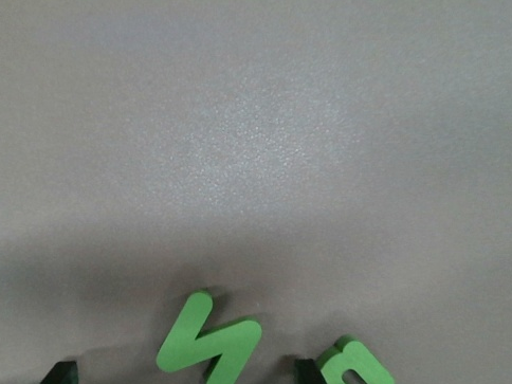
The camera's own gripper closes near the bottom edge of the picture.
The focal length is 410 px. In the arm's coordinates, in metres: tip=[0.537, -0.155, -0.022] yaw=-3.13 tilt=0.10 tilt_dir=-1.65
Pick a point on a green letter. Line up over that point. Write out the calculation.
Green letter: pixel (209, 343)
Going straight down, the gripper lands at: (187, 369)
Offset right in the picture ~ 0.009 m
Offset up in the picture ~ 0.017 m
Picture right, in the arm's axes = (cos(yaw), sin(yaw)) = (cos(-3.13), sin(-3.13)) = (-1.000, -0.012)
Picture up, in the arm's axes = (-sin(yaw), cos(yaw)) = (0.012, -1.000)
Move = offset right * picture right + offset up * picture up = 0.009 * (-1.000, -0.012) + 0.017 * (0.012, -1.000) = (-0.009, -0.017) m
New position = tip + move = (0.537, -0.155) + (-0.009, -0.017) = (0.528, -0.172) m
Distance to move = sqrt((-0.009)**2 + (-0.017)**2) = 0.019 m
Lined up before the move (within 0.02 m)? 0.019 < 0.02, so yes
